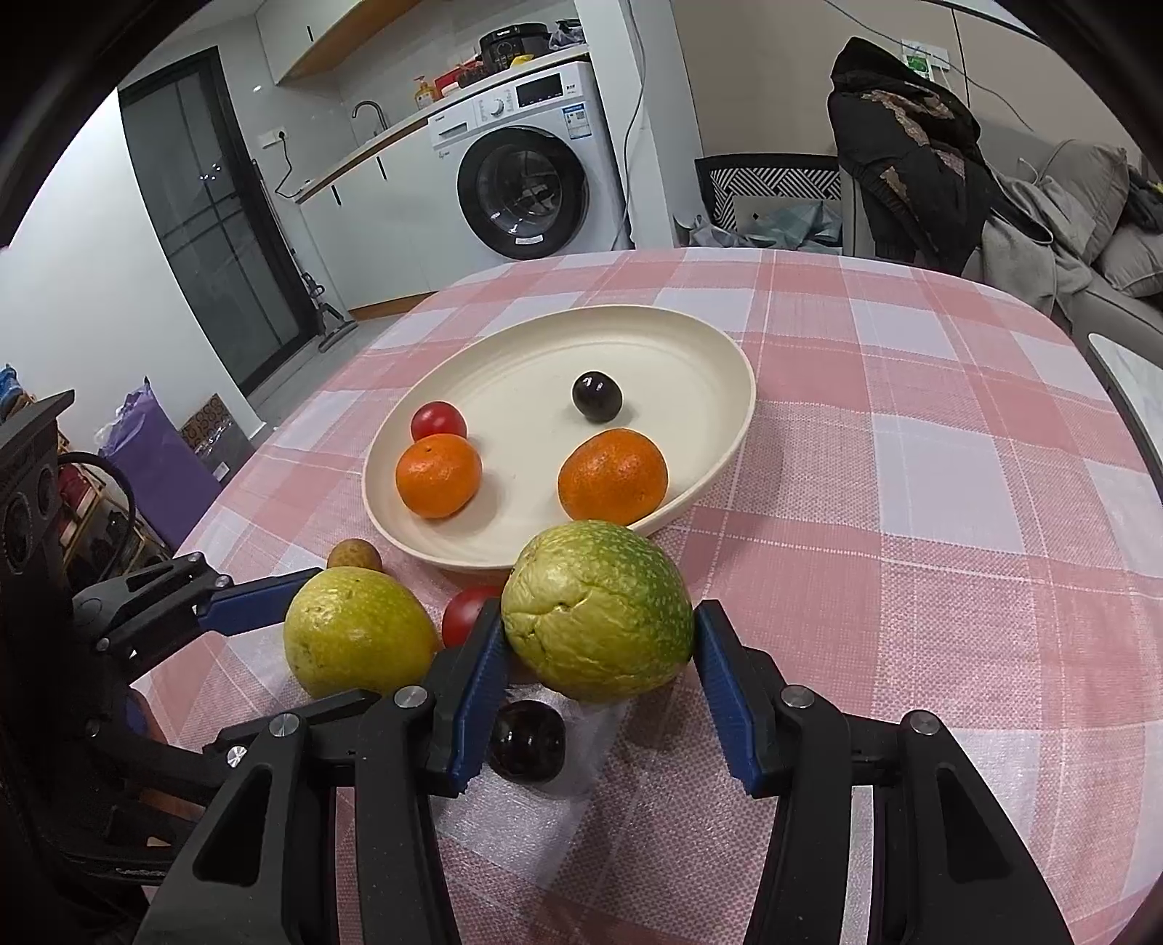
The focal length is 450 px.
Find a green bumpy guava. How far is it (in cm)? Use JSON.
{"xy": [600, 611], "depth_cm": 9.6}
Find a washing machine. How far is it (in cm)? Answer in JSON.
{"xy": [531, 190], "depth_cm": 133.2}
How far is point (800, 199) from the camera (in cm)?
123.6
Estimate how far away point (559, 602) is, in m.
0.10
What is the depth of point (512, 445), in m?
0.23
